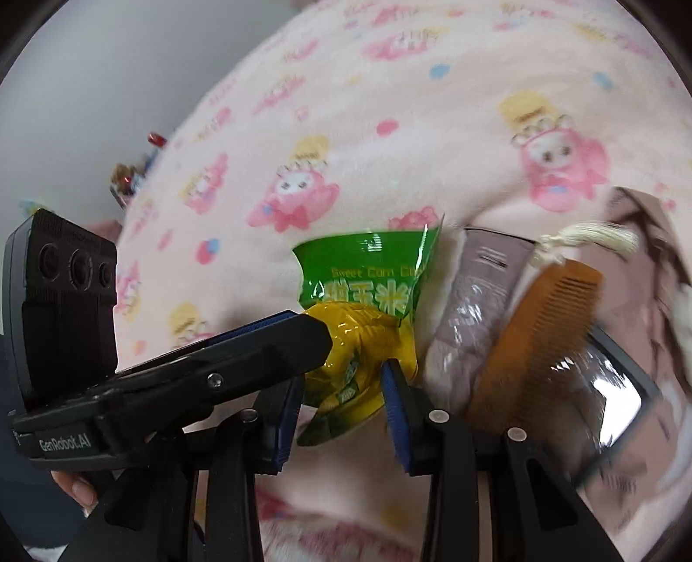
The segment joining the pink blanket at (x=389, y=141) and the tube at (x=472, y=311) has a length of 137 millimetres.
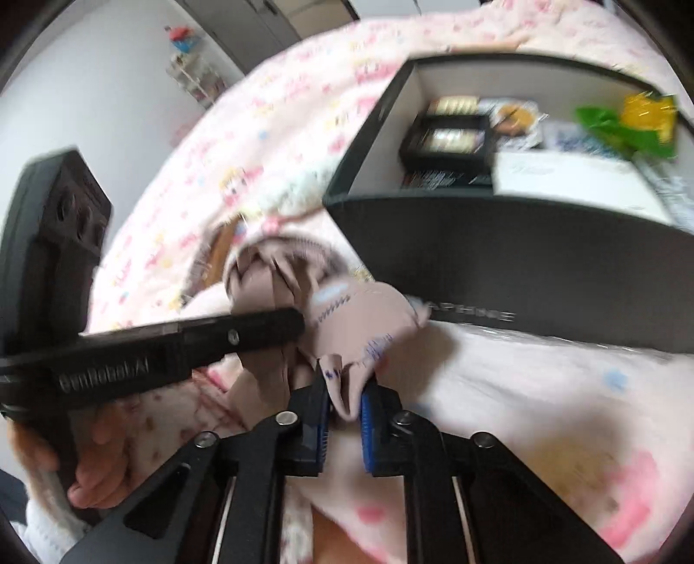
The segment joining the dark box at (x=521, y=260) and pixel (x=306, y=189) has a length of 200 millimetres.
